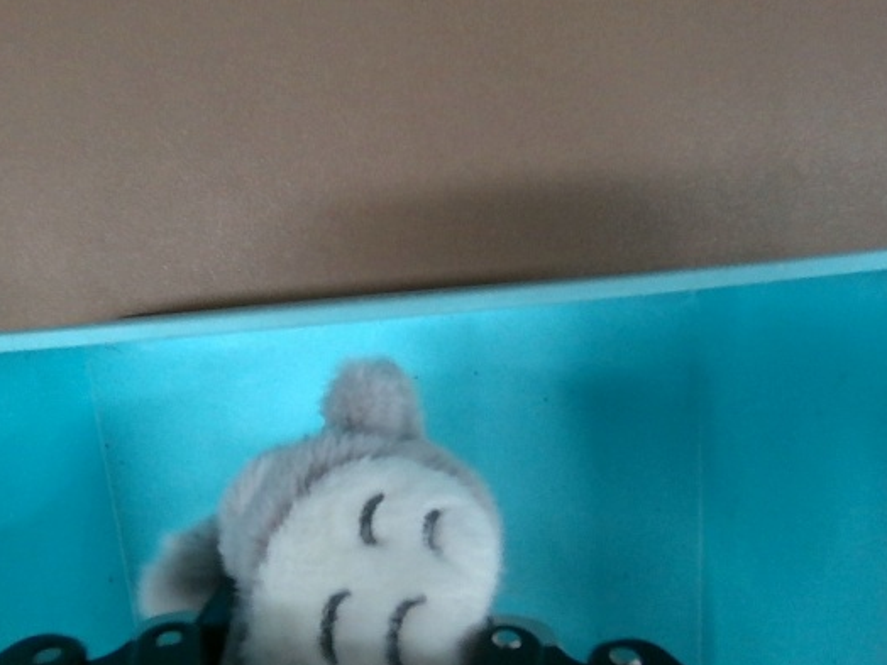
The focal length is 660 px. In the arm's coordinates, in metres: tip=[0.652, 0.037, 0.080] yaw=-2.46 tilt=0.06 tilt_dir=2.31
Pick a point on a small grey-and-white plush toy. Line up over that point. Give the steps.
Small grey-and-white plush toy: at (358, 538)
Going straight down, the gripper lands at: (366, 495)
Error right in the picture ~ 0.004 m
Error up in the picture ~ 0.039 m (as if seen from straight overhead; perspective puts the point's pixel below the landing spot)
Picture right, in the arm's axes = (cos(yaw), sin(yaw)) = (cos(-2.46), sin(-2.46)) = (-0.777, -0.630)
Picture up, in the arm's axes = (-sin(yaw), cos(yaw)) = (0.630, -0.777)
Move = error right * picture right + error up * picture up = 0.004 * (-0.777, -0.630) + 0.039 * (0.630, -0.777) = (0.021, -0.033) m
Goal = tip + move = (0.652, 0.037) + (0.021, -0.033) = (0.673, 0.004) m
Length of the move = sqrt(0.021**2 + (-0.033)**2) = 0.039 m
Already lined up (within 0.02 m)? 0.039 >= 0.02, so no
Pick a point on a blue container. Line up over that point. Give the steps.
Blue container: at (699, 445)
Going straight down, the gripper lands at: (366, 495)
Error right in the picture ~ 0.124 m
Error up in the picture ~ 0.016 m
Picture right, in the arm's axes = (cos(yaw), sin(yaw)) = (cos(-2.46), sin(-2.46)) = (-0.777, -0.630)
Picture up, in the arm's axes = (-sin(yaw), cos(yaw)) = (0.630, -0.777)
Move = error right * picture right + error up * picture up = 0.124 * (-0.777, -0.630) + 0.016 * (0.630, -0.777) = (-0.086, -0.091) m
Goal = tip + move = (0.652, 0.037) + (-0.086, -0.091) = (0.566, -0.054) m
Length of the move = sqrt((-0.086)**2 + (-0.091)**2) = 0.125 m
Already lined up (within 0.02 m)? 0.125 >= 0.02, so no
